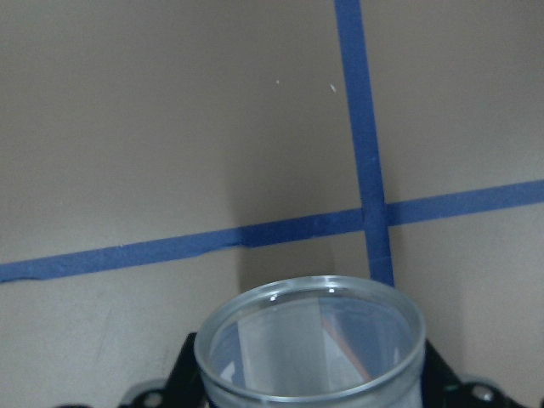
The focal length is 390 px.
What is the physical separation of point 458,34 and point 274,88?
76 mm

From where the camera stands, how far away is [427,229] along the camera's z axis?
16.9 centimetres

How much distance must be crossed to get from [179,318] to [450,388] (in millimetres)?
112

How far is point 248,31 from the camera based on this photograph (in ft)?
0.509

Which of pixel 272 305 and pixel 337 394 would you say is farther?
pixel 272 305

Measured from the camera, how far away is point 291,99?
0.524ft

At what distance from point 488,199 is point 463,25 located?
0.235 ft

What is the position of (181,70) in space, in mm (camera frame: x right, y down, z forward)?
(-37, -54, 157)

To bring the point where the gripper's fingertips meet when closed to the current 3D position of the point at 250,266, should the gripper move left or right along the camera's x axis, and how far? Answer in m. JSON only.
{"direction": "left", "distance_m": 0.022}

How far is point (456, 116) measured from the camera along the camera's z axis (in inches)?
6.36

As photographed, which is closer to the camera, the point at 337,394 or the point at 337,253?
the point at 337,394

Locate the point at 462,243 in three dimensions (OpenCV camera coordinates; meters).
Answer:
(0.082, 0.016, 0.171)

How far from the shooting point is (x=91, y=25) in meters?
0.154

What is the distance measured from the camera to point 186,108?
16.0 cm

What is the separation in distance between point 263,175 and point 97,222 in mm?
73

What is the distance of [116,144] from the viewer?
162 mm

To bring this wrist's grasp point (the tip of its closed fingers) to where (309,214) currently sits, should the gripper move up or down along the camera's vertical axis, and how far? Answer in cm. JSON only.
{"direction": "up", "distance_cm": 5.4}

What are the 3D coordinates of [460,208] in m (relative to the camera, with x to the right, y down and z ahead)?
(0.080, 0.001, 0.168)

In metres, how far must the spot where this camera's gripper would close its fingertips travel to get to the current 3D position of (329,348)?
0.012

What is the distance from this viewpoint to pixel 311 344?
0.166 meters

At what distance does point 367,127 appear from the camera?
16.2cm

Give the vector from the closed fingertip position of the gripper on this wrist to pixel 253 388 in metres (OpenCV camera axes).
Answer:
(-0.020, 0.018, 0.002)

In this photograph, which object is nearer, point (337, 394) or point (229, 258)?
point (337, 394)

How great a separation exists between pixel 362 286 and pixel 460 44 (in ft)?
0.344
